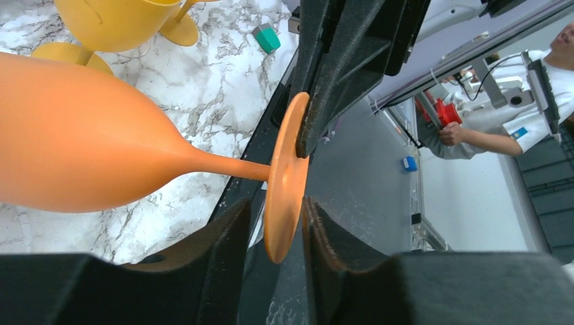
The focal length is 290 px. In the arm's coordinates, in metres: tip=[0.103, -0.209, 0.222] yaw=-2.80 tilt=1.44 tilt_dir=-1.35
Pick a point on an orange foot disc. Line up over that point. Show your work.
Orange foot disc: at (290, 167)
Where the gripper would land: (275, 203)
Error right in the picture ~ -0.011 m (measured parallel to the ground, though from here the point appears right of the landing spot)
Error up in the picture ~ 0.008 m
Picture right, in the arm's axes = (cos(yaw), sin(yaw)) = (cos(-2.80), sin(-2.80)) = (-0.942, -0.335)
Picture up, in the arm's axes = (-sin(yaw), cos(yaw)) = (0.335, -0.942)
Move = error right * picture right + error up * picture up = -0.011 * (-0.942, -0.335) + 0.008 * (0.335, -0.942) = (0.013, -0.004) m
Goal = tip + move = (0.103, -0.209) + (0.013, -0.004) = (0.116, -0.213) m
Length of the move = sqrt(0.013**2 + (-0.004)**2) = 0.014 m
Lined up before moving (within 0.02 m)? 0.014 < 0.02, so yes
